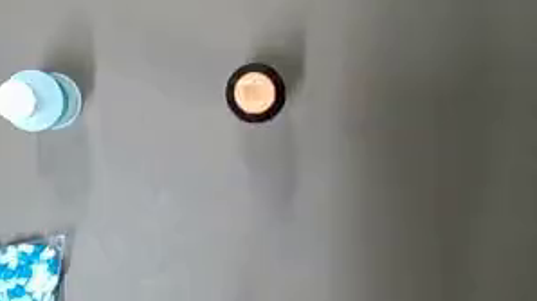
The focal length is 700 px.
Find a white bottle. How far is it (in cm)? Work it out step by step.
Position in the image: (36, 101)
Edge pixels: (38, 71), (38, 130)
Size in the image = 130 - 71 = 59 px
Actual size ≈ 4.4 cm
Depth = focal length · actual size / size in the image = 700 · 4.4 / 59 = 52.2 cm
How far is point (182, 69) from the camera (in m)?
0.589
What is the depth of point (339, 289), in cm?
60.8
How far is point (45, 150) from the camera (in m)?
0.599
